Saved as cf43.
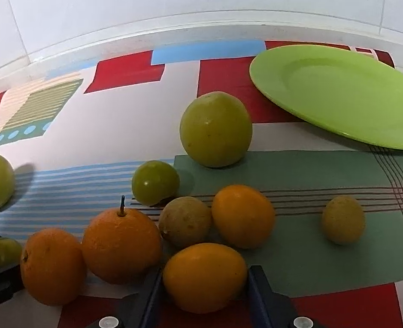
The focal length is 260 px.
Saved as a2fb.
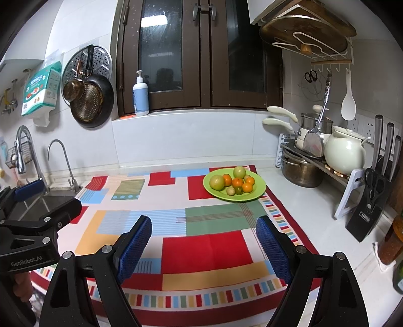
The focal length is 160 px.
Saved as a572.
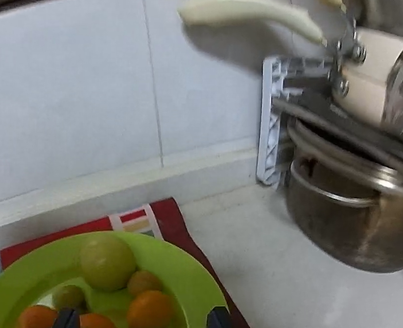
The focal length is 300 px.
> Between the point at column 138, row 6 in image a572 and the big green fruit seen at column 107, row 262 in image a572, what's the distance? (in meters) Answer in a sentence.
My estimate is 0.235 m.
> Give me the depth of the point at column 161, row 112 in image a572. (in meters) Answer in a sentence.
The point at column 161, row 112 in image a572 sits about 0.317 m away.
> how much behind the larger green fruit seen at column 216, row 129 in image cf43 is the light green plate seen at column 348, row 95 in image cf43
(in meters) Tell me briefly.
Something like 0.085 m.
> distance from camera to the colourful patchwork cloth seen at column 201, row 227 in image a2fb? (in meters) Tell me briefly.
0.365 m, roughly.
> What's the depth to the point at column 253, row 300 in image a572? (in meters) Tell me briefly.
Roughly 0.239 m from the viewpoint.
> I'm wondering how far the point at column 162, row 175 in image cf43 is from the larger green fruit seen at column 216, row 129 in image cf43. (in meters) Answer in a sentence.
It comes to 0.042 m.
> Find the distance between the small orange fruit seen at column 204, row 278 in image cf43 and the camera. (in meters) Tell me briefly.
About 0.098 m from the camera.
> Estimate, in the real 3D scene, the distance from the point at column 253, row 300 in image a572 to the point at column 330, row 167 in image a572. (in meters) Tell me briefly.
0.133 m or so.
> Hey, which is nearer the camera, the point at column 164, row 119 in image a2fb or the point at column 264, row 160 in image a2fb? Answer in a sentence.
The point at column 164, row 119 in image a2fb is nearer.
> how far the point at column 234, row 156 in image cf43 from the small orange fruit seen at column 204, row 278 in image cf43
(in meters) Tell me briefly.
Estimated: 0.091 m.
